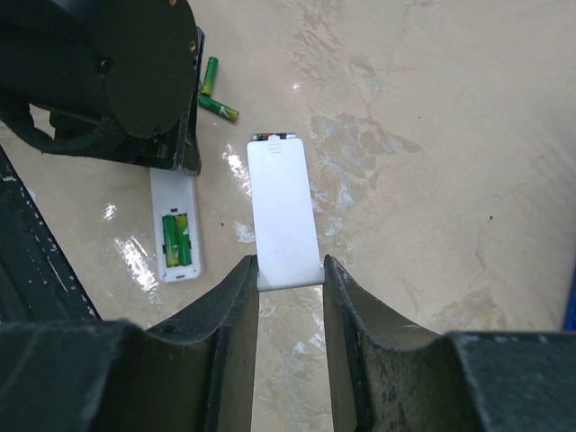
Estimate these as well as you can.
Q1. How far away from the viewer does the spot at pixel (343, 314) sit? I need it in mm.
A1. 85mm.

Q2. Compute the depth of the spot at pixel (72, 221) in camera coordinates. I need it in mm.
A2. 313mm.

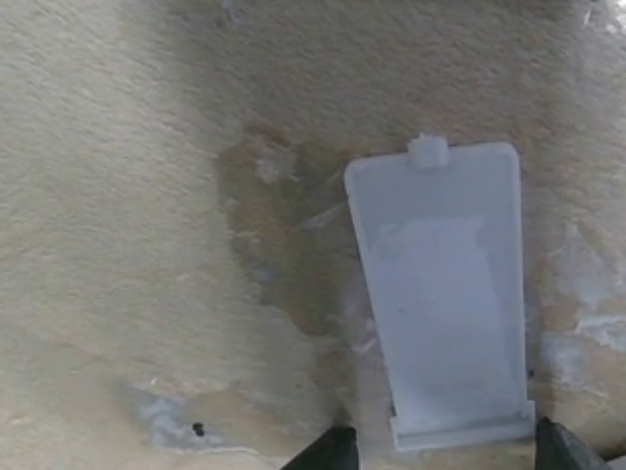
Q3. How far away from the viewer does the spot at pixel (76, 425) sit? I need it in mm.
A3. 147mm.

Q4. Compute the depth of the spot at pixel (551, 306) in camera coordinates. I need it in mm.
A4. 122mm.

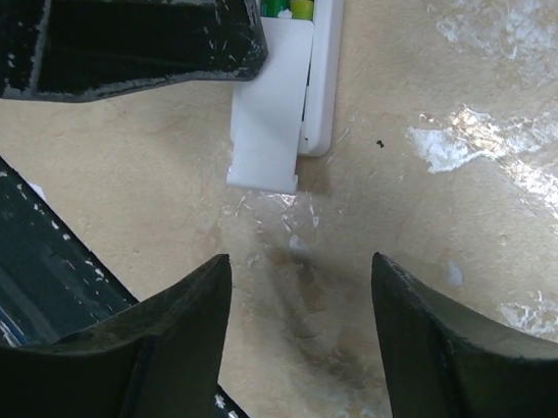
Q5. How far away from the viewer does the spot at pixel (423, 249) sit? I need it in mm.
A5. 150mm.

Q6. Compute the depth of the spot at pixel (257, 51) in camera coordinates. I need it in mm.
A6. 134mm.

